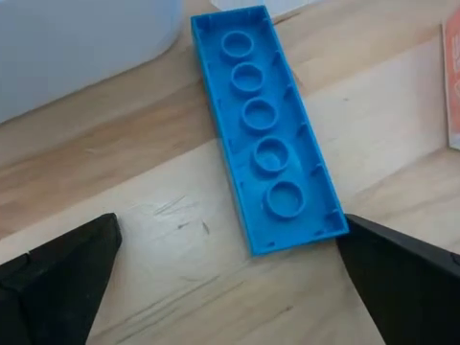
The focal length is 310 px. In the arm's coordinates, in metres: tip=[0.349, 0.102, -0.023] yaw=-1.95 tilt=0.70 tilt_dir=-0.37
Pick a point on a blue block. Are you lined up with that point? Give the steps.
Blue block: at (264, 182)
Going straight down, the gripper lands at: (231, 229)
Error right in the image ~ 0.009 m
Error up in the image ~ 0.012 m
Image right, in the arm's axes = (cos(yaw), sin(yaw)) = (cos(-1.95), sin(-1.95)) = (-0.370, -0.929)
Image up, in the arm's axes = (-sin(yaw), cos(yaw)) = (0.929, -0.370)
Move = error right * image right + error up * image up = 0.009 * (-0.370, -0.929) + 0.012 * (0.929, -0.370) = (0.008, -0.013) m
Target = tip + move = (0.349, 0.102) + (0.008, -0.013) = (0.357, 0.089) m
Distance to move = sqrt(0.008**2 + (-0.013)**2) = 0.015 m
Lined up (within 0.02 m)? 0.015 < 0.02, so yes
